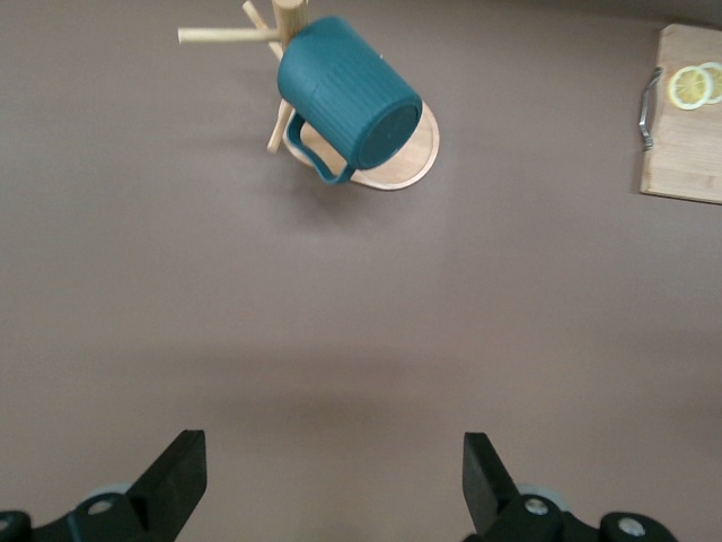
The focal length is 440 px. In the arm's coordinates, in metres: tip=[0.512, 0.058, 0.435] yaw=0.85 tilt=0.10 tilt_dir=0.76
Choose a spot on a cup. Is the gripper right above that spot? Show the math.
Cup: at (342, 89)
Spot straight below the gripper: (326, 290)
Offset right in the picture ≈ 0.014 m
Offset up in the picture ≈ 0.184 m
Picture right, in the arm's axes = (cos(yaw), sin(yaw)) = (cos(0.85), sin(0.85)) = (0.660, 0.751)
Picture up, in the arm's axes = (-sin(yaw), cos(yaw)) = (-0.751, 0.660)
Move = offset right * picture right + offset up * picture up = 0.014 * (0.660, 0.751) + 0.184 * (-0.751, 0.660) = (-0.129, 0.132) m
Target = tip + move = (0.512, 0.058) + (-0.129, 0.132) = (0.383, 0.190) m
Distance to move = sqrt((-0.129)^2 + 0.132^2) = 0.185 m
Lined up (within 0.02 m)? 0.185 >= 0.02, so no
